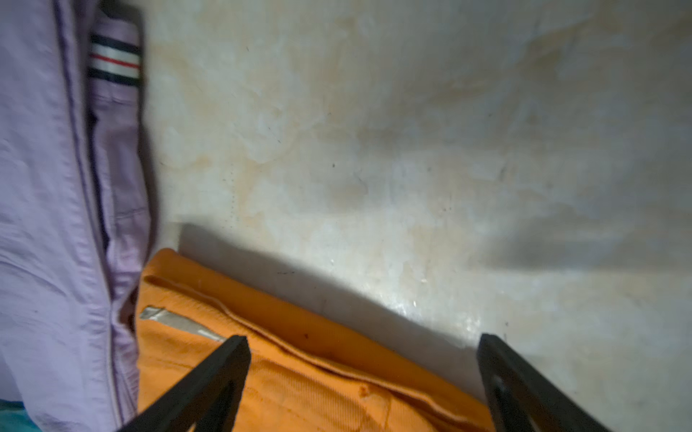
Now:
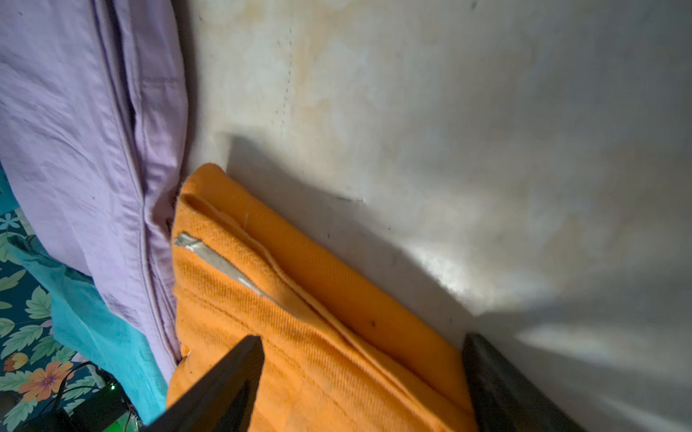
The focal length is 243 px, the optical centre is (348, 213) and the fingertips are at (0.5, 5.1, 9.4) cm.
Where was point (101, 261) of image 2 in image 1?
[38, 377]
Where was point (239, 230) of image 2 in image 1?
[195, 292]
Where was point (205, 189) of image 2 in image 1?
[163, 269]
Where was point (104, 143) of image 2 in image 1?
[75, 264]
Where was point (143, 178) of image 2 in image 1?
[111, 286]
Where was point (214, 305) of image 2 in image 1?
[177, 363]
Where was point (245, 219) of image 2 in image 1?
[199, 284]
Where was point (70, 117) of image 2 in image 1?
[22, 241]
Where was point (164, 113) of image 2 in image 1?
[133, 233]
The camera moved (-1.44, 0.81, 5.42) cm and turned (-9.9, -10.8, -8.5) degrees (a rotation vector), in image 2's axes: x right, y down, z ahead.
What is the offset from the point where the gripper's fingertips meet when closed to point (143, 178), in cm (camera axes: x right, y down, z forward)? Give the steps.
In image 1: (111, 286)
Lens distortion: small
Without the rotation = (111, 286) rotated by (9.9, 10.8, 8.5) degrees = (187, 208)
Disparity in x = 187 - 143 = 44 px
Pixels from centre = 187 - 348 = -161 px
Depth = (focal length · move right - pixels from centre · move ahead) / disparity = (243 · (-1.44) - (-161) · 5.42) / 44 = (-349.92 - (-872.62)) / 44 = 522.7 / 44 = 11.9 cm
Right of the camera = (x - centre x) · depth / focal length = (143 - 348) · 11.9 / 243 = -10.0 cm
Down from the camera = (y - centre y) · depth / focal length = (178 - 213) · 11.9 / 243 = -1.7 cm
Offset = (right, down, depth) - fingertips = (-10.0, -1.7, 11.9) - (0.5, 5.1, 9.4) = (-10.5, -6.8, 2.5) cm
Between the fingers? no
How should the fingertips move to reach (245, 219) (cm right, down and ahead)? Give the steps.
In image 1: (199, 284)
Lens distortion: small, but non-square pixels can throw off triangulation
Depth ≈ 10.5 cm
Right of the camera = (x - centre x) · depth / focal length = (245 - 348) · 10.5 / 243 = -4.5 cm
Down from the camera = (y - centre y) · depth / focal length = (219 - 213) · 10.5 / 243 = 0.3 cm
Offset = (right, down, depth) - fingertips = (-4.5, 0.3, 10.5) - (0.5, 5.1, 9.4) = (-5.0, -4.8, 1.1) cm
Between the fingers? no
